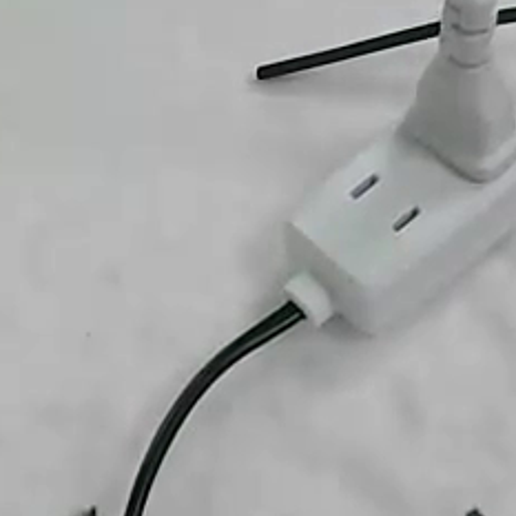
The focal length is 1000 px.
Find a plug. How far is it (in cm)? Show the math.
Pixel: (424, 202)
Endpoints: (376, 140), (510, 231)
Span in the image = √((510 − 376)² + (231 − 140)²) = 162 px
Actual span ≈ 3.4 cm
Depth = focal length × actual span ÷ span in the image = 1000 × 3.4 ÷ 162 = 21.0 cm
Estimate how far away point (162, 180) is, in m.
0.24
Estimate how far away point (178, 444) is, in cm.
20.8
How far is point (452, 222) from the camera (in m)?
0.20
